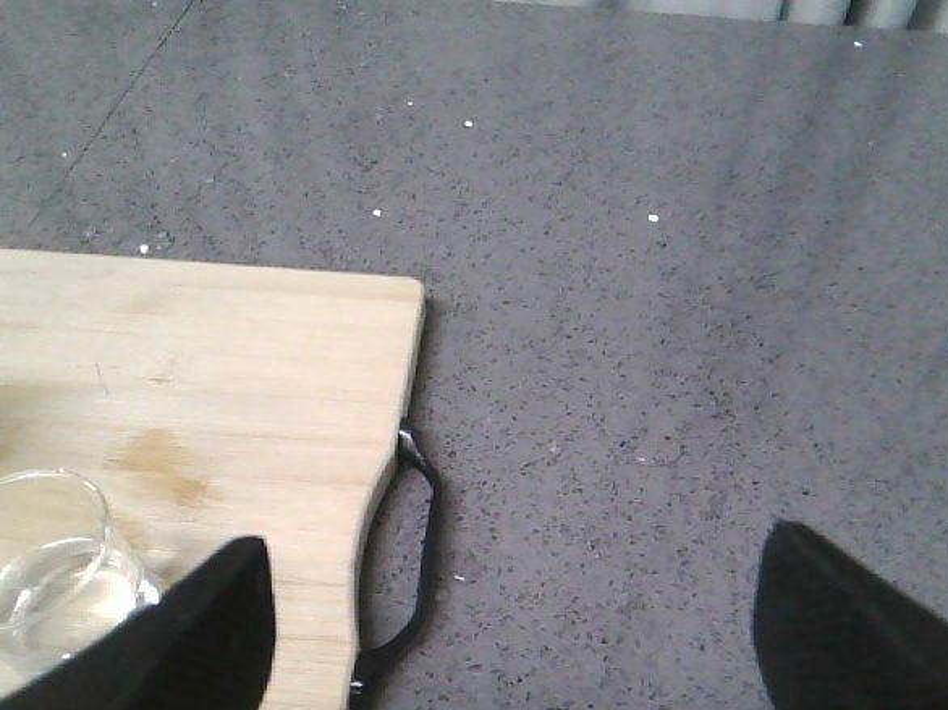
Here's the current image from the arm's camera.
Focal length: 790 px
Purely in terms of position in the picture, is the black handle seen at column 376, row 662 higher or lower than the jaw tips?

Lower.

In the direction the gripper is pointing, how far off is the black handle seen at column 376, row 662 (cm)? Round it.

12 centimeters.

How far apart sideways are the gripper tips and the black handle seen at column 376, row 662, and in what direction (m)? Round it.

Left by 0.05 meters.

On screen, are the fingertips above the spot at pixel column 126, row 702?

Yes.

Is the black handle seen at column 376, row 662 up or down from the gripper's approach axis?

Down.

